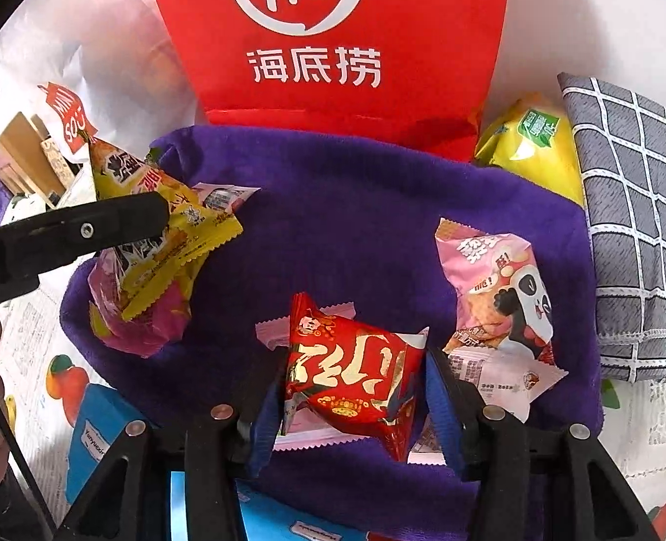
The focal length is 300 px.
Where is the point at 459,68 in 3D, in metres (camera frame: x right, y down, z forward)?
(0.066, -0.112, 0.128)

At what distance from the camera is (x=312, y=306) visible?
113 mm

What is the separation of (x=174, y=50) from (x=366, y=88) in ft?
0.641

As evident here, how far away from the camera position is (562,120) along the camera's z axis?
163 millimetres

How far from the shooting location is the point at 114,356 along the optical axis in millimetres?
150

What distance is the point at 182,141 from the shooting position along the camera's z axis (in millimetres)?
228

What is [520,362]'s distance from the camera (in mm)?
99

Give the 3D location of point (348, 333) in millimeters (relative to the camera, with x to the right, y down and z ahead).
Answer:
(5, 22, 103)

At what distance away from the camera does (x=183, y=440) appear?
0.068 metres

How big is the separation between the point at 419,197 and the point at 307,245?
81 mm

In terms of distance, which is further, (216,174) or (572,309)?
(216,174)

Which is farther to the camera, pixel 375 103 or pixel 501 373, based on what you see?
pixel 375 103

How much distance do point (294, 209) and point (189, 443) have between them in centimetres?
17.1

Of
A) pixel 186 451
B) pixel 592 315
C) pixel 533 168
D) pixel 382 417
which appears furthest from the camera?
pixel 533 168

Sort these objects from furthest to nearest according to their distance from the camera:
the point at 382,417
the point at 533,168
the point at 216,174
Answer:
the point at 216,174 → the point at 533,168 → the point at 382,417

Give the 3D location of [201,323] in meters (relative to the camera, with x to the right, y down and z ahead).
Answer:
(-0.084, 0.033, 0.178)

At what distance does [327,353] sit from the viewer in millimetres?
98

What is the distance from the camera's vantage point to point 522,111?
175 millimetres

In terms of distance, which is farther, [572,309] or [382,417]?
[572,309]

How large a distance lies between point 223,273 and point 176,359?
6.5cm

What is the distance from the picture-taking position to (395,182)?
196 mm

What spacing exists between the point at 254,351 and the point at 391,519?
11.5 cm

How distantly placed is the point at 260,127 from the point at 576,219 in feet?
0.782
